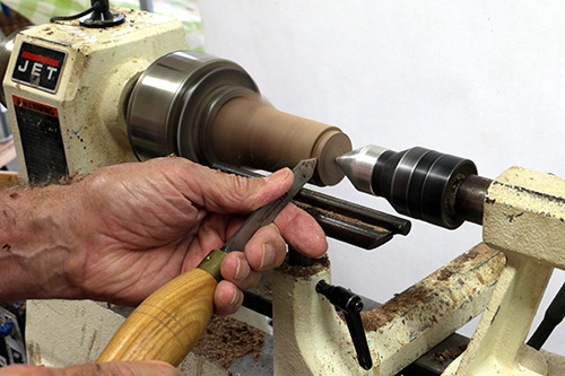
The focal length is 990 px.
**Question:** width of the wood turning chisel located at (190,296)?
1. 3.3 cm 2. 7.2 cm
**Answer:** 1.

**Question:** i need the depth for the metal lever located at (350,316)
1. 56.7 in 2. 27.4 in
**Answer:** 2.

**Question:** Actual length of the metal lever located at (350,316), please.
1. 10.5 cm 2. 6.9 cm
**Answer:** 2.

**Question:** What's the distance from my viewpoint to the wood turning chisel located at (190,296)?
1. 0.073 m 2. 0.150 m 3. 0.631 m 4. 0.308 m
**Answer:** 3.

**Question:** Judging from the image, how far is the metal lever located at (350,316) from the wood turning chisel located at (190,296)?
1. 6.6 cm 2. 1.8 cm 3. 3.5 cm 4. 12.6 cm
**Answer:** 4.

